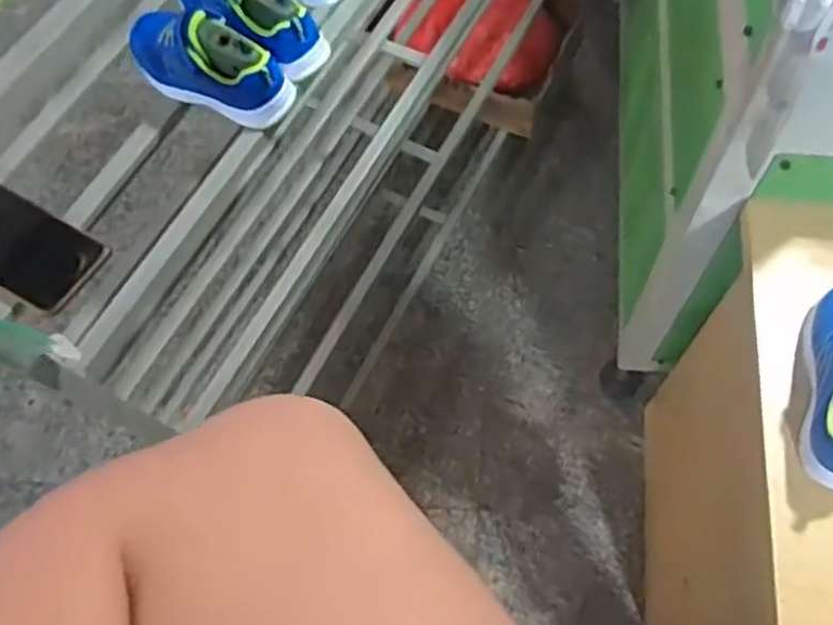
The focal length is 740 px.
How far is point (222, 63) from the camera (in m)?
0.653
